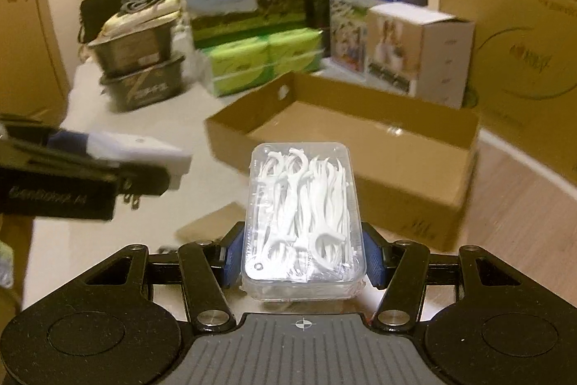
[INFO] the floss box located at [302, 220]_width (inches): 2
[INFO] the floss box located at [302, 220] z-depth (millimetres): 129
